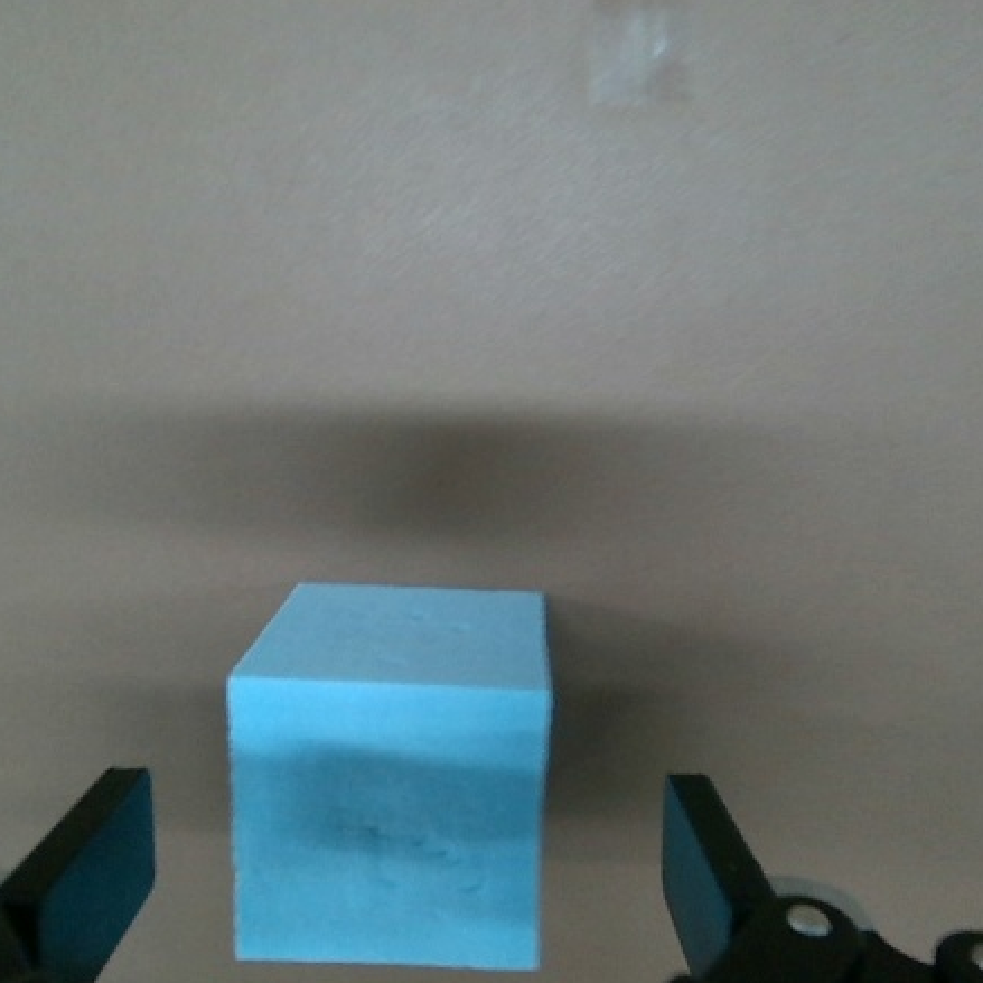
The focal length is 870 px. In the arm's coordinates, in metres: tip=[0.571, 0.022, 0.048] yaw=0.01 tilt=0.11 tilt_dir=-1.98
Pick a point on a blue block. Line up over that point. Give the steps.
Blue block: pixel (395, 800)
Where the gripper would land: (411, 790)
Gap right in the image ≈ -0.002 m
Gap up in the image ≈ 0.002 m
Image right, in the arm's axes = (cos(yaw), sin(yaw)) = (cos(0.01), sin(0.01)) = (1.000, 0.010)
Image up, in the arm's axes = (-sin(yaw), cos(yaw)) = (-0.010, 1.000)
Move = gap right * image right + gap up * image up = -0.002 * (1.000, 0.010) + 0.002 * (-0.010, 1.000) = (-0.002, 0.002) m
Target = tip + move = (0.571, 0.022) + (-0.002, 0.002) = (0.569, 0.024) m
Length of the move = sqrt((-0.002)^2 + 0.002^2) = 0.003 m
Lined up to begin with (within 0.02 m)? 0.003 < 0.02, so yes
